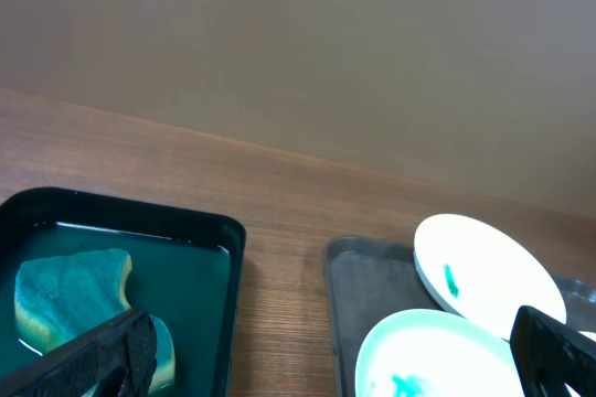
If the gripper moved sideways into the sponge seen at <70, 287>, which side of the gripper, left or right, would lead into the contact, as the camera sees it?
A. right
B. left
B. left
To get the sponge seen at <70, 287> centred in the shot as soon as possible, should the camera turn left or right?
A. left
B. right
A. left
